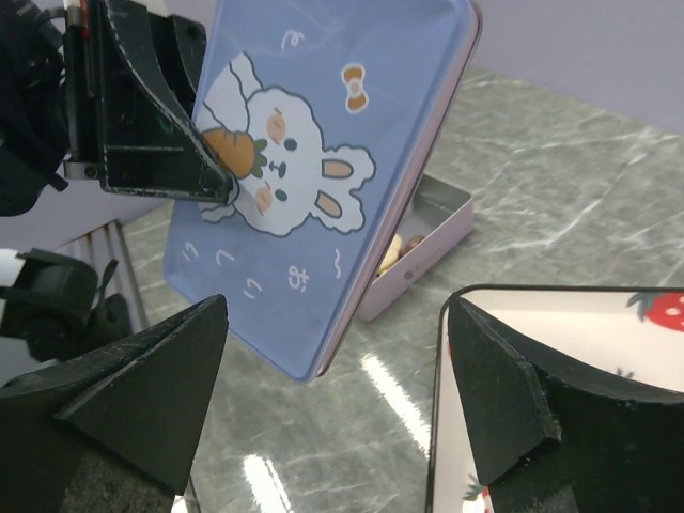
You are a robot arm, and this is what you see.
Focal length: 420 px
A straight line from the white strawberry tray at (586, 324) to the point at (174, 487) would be 39.5 cm long.
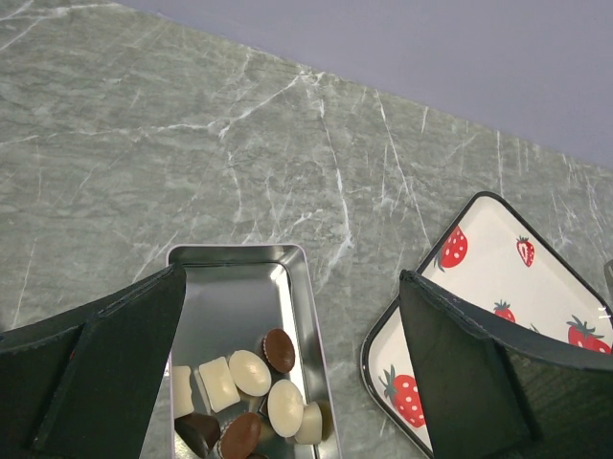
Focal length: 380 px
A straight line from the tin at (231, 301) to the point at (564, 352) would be 28.8 cm long.
